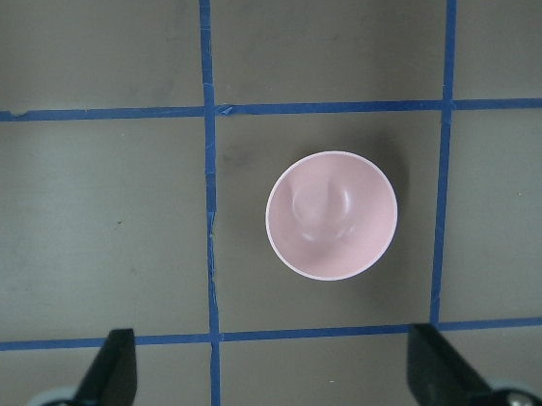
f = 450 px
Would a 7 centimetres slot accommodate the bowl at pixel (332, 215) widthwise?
No.
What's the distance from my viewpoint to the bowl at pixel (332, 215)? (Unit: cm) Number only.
45.2
